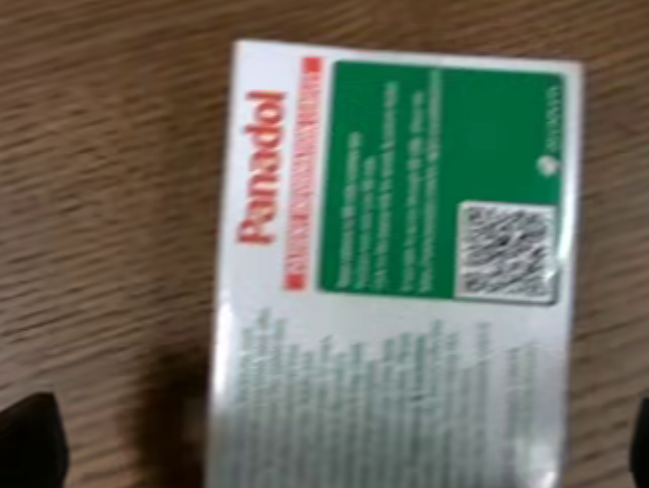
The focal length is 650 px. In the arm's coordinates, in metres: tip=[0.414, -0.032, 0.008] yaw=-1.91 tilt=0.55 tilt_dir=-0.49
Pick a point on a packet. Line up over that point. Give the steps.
Packet: at (397, 244)
Going straight down, the gripper lands at: (364, 428)
Error right in the image ≈ 0.004 m
Error up in the image ≈ 0.027 m
Image right, in the arm's axes = (cos(yaw), sin(yaw)) = (cos(-1.91), sin(-1.91)) = (-0.333, -0.943)
Image up, in the arm's axes = (-sin(yaw), cos(yaw)) = (0.943, -0.333)
Move = error right × image right + error up × image up = 0.004 × (-0.333, -0.943) + 0.027 × (0.943, -0.333) = (0.024, -0.013) m
Target = tip + move = (0.414, -0.032) + (0.024, -0.013) = (0.438, -0.045) m
Distance to move = √(0.024² + (-0.013)²) = 0.027 m
Lined up before moving (within 0.02 m)? 0.027 ≥ 0.02, so no
